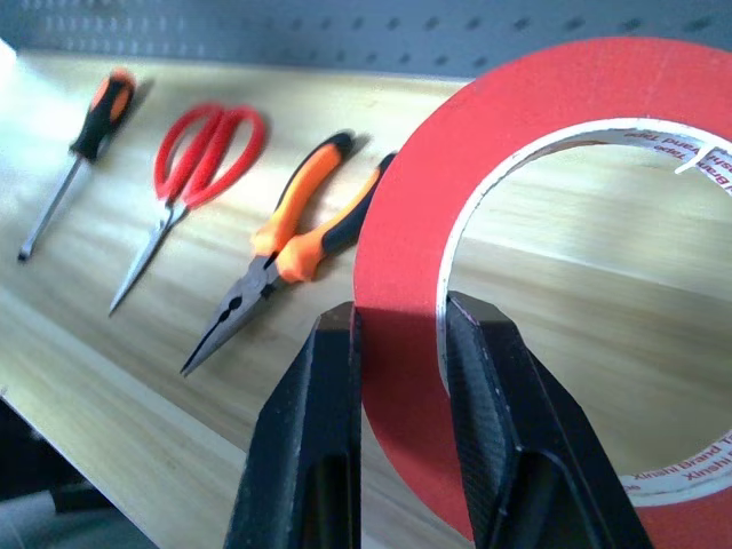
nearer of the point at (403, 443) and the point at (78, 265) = the point at (403, 443)
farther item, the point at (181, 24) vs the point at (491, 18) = the point at (181, 24)
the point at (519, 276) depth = 8 inches
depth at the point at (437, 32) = 10 inches
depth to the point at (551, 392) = 3 inches
